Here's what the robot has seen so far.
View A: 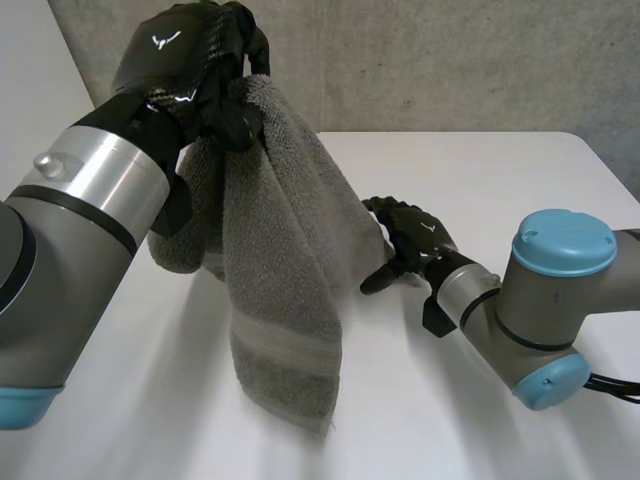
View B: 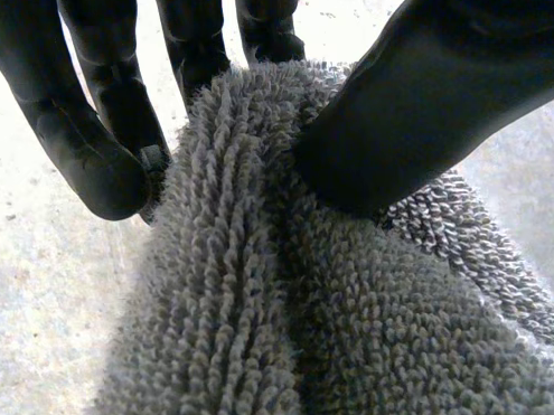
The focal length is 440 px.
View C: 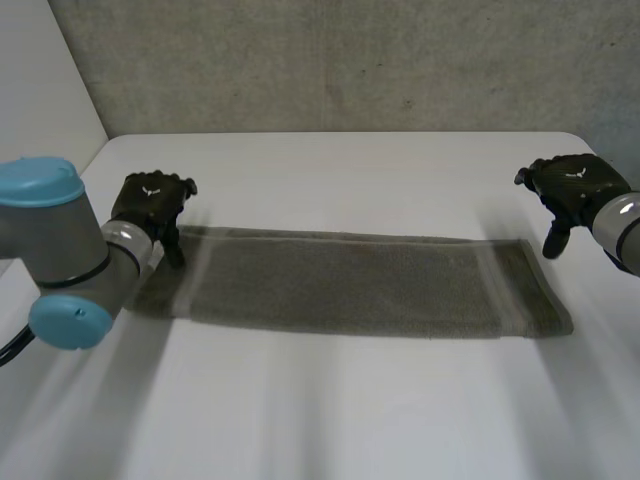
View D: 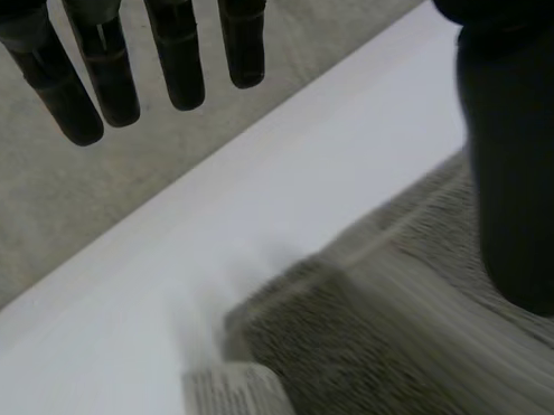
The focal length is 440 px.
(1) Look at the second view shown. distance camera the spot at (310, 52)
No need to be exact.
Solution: about 920 mm
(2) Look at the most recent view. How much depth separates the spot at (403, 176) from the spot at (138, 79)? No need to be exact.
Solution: about 261 mm
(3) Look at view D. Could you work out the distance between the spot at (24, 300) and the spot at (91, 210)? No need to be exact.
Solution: about 140 mm
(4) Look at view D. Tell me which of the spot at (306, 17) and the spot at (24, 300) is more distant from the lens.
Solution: the spot at (306, 17)
